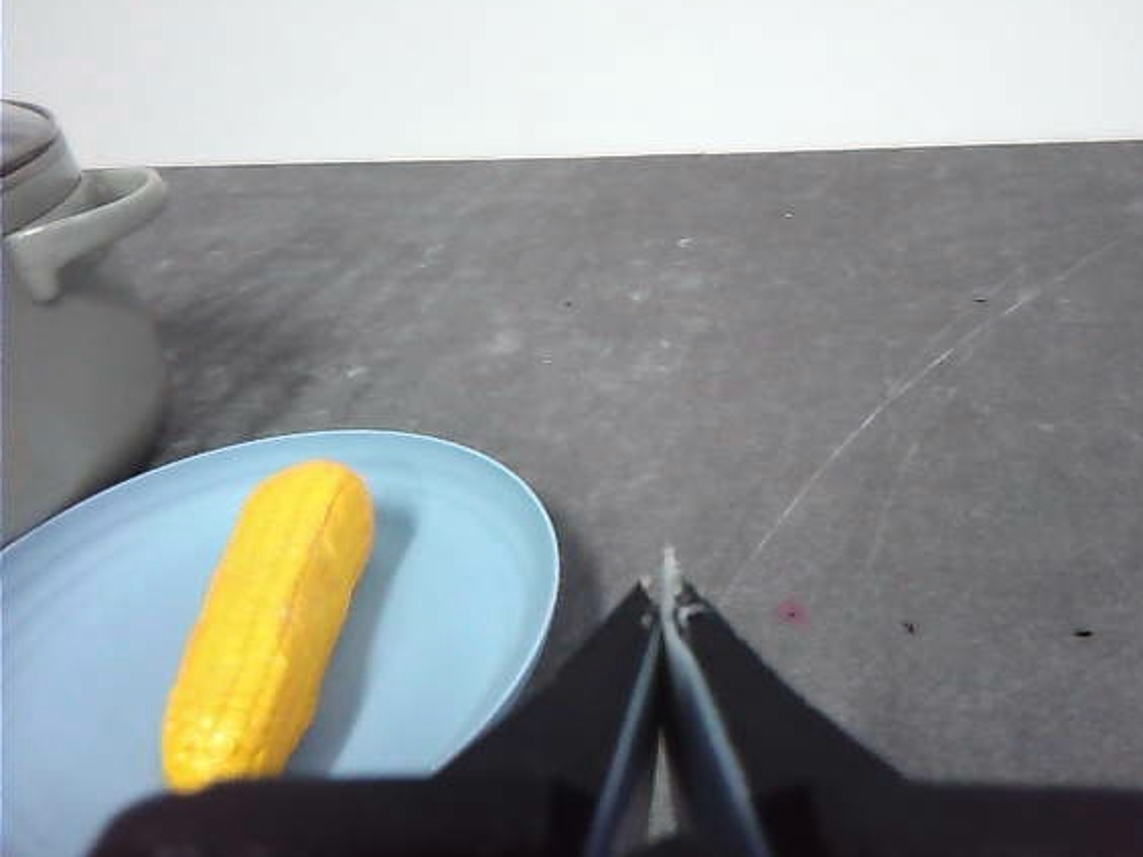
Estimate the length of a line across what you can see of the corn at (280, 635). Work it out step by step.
Real size ≈ 3.9 cm
Endpoints: (201, 607), (333, 654)
Size in the image = √((333 − 201)² + (654 − 607)²) = 140 px
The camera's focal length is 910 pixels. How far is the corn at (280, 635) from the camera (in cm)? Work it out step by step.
Distance from the camera = focal length × real size ÷ size in the image = 910 × 3.9 ÷ 140 = 25.4 cm
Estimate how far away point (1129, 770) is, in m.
0.242
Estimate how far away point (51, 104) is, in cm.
79.6
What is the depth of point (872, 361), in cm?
43.7
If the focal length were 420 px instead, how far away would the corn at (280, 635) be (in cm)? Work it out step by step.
Distance from the camera = focal length × real size ÷ size in the image = 420 × 3.9 ÷ 140 = 11.7 cm
